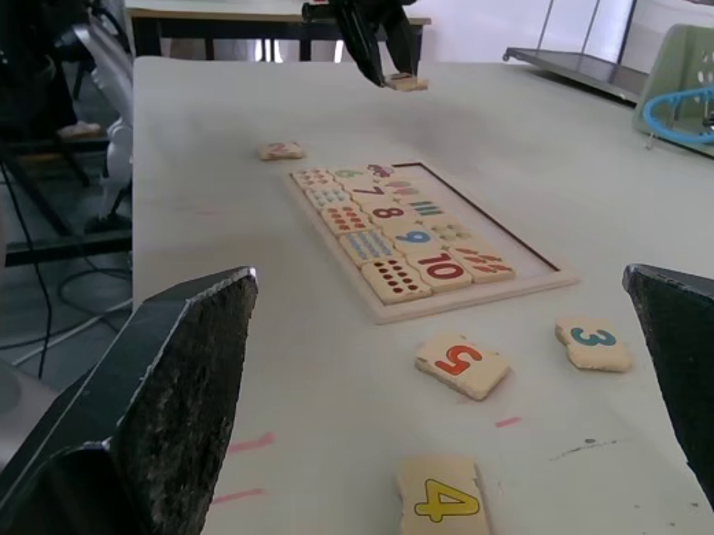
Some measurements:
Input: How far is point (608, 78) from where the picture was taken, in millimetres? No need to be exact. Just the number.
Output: 721
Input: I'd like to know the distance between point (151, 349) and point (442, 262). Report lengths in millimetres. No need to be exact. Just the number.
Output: 247
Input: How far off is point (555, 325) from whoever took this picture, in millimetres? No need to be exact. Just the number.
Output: 262
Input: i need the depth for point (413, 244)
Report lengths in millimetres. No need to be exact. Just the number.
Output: 319
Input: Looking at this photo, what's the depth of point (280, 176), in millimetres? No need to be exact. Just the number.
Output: 414
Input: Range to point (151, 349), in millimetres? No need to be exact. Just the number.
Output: 67
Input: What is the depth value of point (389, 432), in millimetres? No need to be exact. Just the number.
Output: 201
